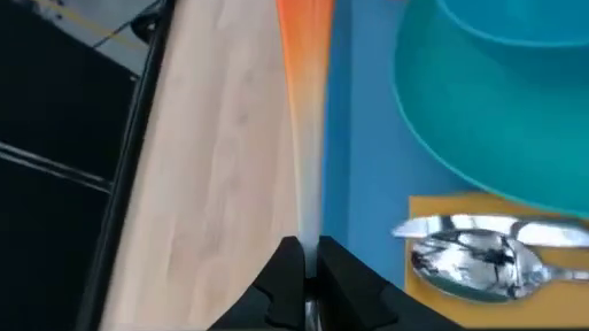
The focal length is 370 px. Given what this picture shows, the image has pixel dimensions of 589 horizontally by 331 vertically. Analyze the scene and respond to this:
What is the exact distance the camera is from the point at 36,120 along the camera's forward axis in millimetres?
1988

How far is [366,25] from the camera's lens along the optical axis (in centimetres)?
35.5

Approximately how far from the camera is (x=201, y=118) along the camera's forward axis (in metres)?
0.46

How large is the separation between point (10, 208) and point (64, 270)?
424 mm

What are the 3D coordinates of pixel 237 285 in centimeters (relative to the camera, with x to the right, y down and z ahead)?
(-5.2, 10.9, 33.0)

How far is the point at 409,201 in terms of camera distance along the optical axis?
0.26 m

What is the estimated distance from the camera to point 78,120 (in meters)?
2.21

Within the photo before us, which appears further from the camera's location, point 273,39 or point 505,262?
point 273,39

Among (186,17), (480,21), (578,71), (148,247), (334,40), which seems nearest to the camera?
(578,71)

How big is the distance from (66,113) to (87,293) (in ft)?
6.85

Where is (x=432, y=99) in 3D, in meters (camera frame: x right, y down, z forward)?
(0.093, -0.044, 0.262)

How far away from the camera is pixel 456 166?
0.22 m

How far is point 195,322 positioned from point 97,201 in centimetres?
213.4

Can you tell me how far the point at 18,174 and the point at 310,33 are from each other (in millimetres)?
2274

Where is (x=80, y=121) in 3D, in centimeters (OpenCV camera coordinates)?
(-132.1, -27.4, 222.0)

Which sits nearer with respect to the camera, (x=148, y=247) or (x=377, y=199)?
(x=377, y=199)

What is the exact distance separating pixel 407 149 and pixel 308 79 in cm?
20.0

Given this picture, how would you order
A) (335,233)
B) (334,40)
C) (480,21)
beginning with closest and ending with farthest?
1. (480,21)
2. (335,233)
3. (334,40)

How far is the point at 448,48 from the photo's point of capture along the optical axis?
27.3 cm

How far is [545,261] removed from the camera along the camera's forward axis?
204mm

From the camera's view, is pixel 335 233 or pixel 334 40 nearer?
pixel 335 233

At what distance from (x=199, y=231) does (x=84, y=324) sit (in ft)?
0.66

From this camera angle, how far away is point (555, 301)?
19.6 centimetres
